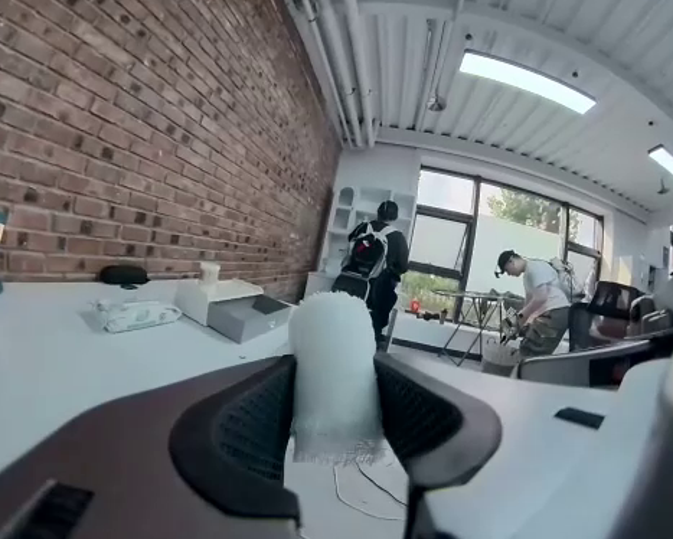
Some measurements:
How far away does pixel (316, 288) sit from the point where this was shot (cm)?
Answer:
231.1
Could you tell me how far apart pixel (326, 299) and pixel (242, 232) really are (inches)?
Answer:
50.8
